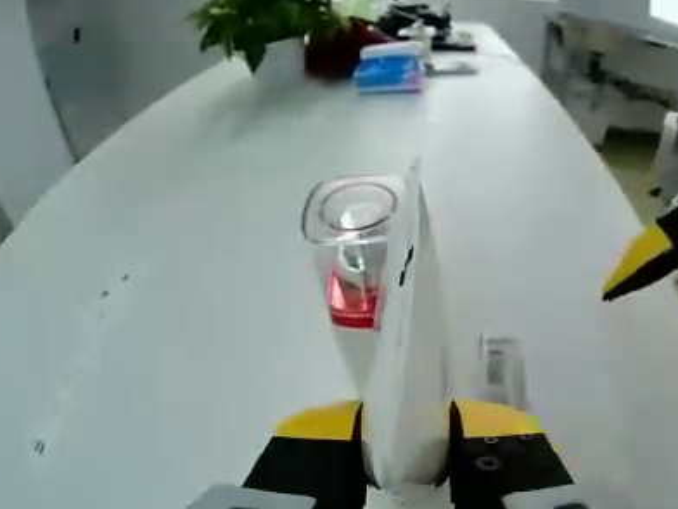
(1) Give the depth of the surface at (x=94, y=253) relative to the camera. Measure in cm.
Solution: 44.4
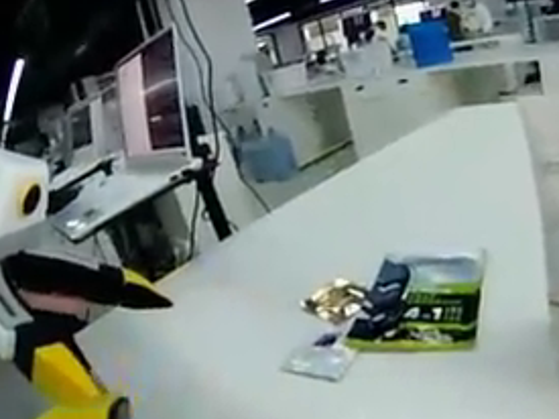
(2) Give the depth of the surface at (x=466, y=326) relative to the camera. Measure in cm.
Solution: 32.3
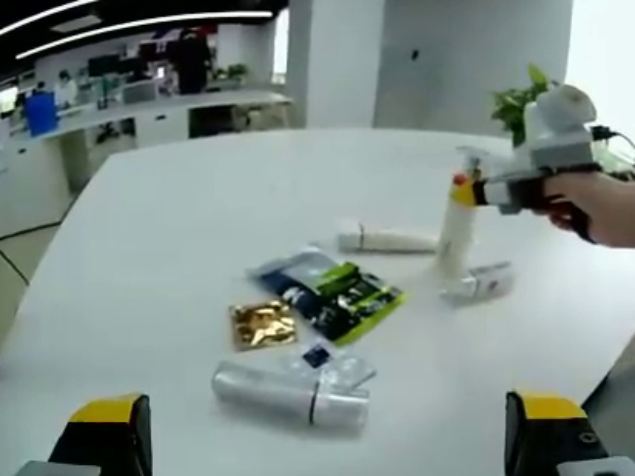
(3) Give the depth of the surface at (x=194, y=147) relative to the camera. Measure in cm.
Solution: 96.0
